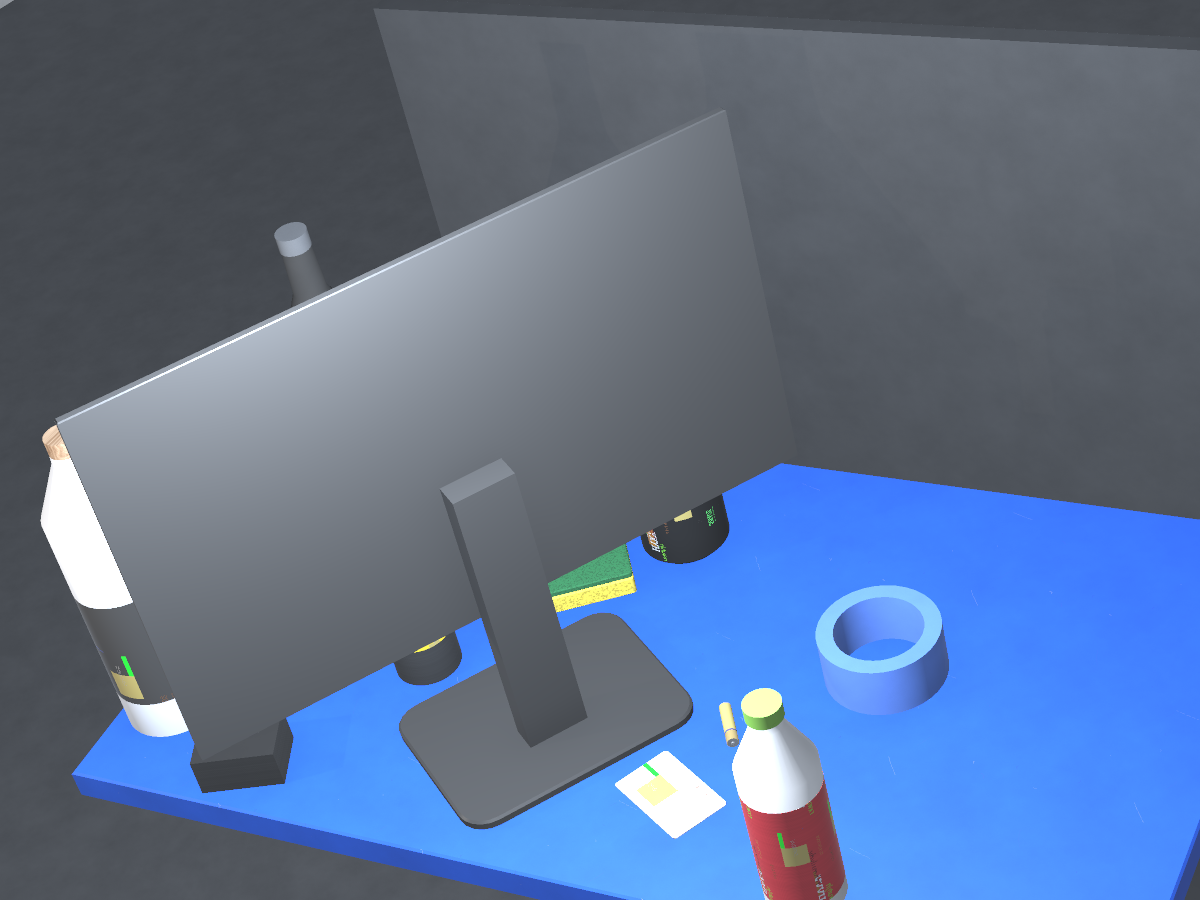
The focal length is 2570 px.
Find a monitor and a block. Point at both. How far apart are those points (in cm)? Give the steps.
Monitor: at (453, 471), depth ~ 200.3 cm
Block: at (247, 761), depth ~ 217.6 cm
Gap across the image ~ 30.8 cm
Depth gap = 217.6 - 200.3 = 17.3 cm
Straight-line distance = sqrt(gap across the image**2 + depth gap**2) = sqrt(30.8**2 + 17.3**2) = 35.3 cm
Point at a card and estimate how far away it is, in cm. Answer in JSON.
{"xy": [670, 794], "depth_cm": 208.5}
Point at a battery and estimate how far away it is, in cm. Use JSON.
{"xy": [729, 724], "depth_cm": 212.0}
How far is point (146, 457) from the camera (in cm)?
186.5
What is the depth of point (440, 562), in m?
2.04
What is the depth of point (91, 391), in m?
4.32
